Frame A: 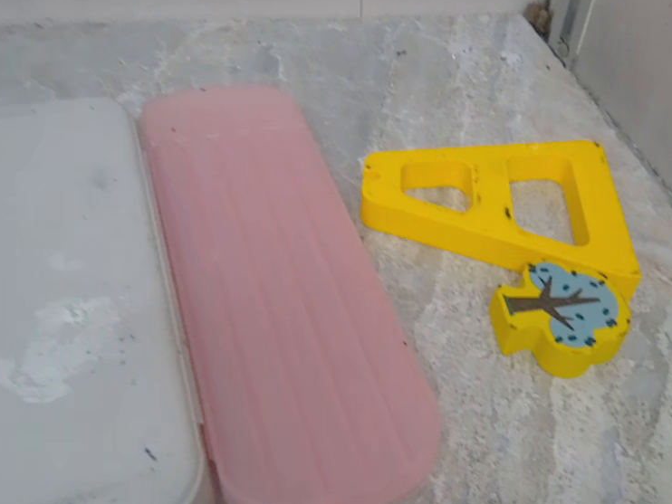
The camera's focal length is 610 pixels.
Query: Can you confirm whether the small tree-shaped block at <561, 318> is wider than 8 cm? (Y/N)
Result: N
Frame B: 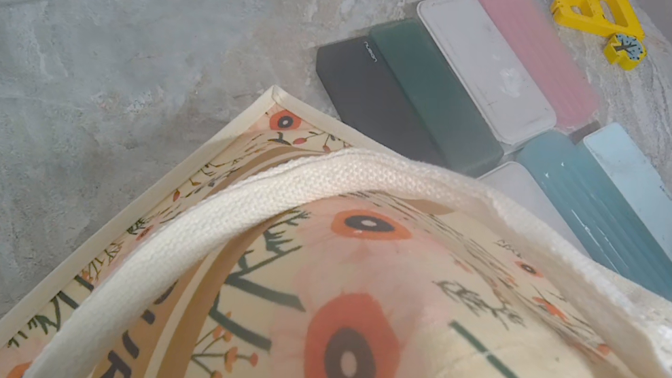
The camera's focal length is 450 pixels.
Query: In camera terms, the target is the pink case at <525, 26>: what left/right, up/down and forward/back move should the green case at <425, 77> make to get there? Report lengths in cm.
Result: right: 13.5 cm / up: 8.2 cm / forward: 7.1 cm
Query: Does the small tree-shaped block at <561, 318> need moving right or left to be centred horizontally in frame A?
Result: left
